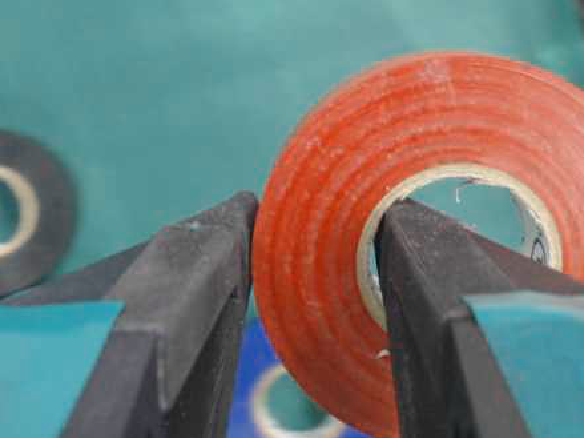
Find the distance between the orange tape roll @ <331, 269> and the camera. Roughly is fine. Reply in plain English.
It's roughly 6 inches from the lens.
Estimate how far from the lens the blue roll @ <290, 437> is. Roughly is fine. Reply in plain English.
14 inches, roughly.
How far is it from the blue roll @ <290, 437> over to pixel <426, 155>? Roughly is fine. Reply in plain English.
It comes to 10 inches.
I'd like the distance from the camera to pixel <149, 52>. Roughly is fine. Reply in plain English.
14 inches.
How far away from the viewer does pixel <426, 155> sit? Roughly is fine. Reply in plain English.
Close to 5 inches.
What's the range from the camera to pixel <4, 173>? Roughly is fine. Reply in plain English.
About 14 inches.
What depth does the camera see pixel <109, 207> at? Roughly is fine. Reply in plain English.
About 14 inches from the camera.
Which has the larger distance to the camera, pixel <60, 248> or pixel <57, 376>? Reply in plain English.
Looks like pixel <60, 248>.
